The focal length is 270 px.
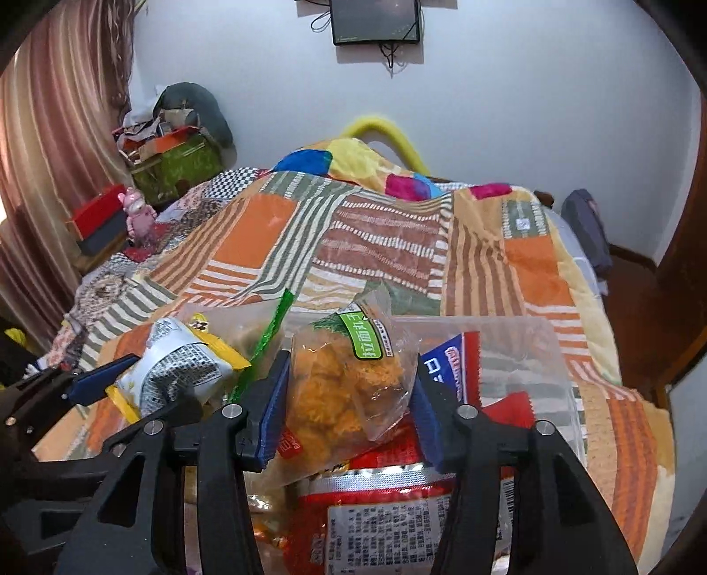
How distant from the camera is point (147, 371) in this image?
109 mm

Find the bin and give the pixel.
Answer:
(522, 354)

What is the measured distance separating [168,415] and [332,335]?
8.0 centimetres

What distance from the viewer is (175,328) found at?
13.2cm

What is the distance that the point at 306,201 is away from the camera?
515 mm

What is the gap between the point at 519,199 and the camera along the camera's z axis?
0.437 meters

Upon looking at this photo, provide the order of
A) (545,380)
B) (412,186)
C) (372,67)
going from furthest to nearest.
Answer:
(372,67) > (412,186) > (545,380)

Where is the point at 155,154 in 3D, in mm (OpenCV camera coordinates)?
(-984, -721, 1019)

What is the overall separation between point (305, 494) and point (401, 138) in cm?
139.9

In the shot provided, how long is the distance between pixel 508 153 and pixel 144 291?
1.503 metres

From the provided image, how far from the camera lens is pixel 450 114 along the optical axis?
101.6 cm

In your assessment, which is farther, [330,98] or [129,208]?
[330,98]

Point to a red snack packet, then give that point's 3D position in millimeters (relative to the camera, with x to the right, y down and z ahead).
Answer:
(380, 513), at (13, 80, 75)

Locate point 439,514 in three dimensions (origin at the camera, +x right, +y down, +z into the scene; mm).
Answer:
(34, 80, 71)

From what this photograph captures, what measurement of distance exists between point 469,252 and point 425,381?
0.373 meters

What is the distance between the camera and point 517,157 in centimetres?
104.1

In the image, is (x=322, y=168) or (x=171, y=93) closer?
(x=322, y=168)

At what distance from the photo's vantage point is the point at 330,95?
43.06 inches

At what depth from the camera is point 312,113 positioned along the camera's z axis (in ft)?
3.880
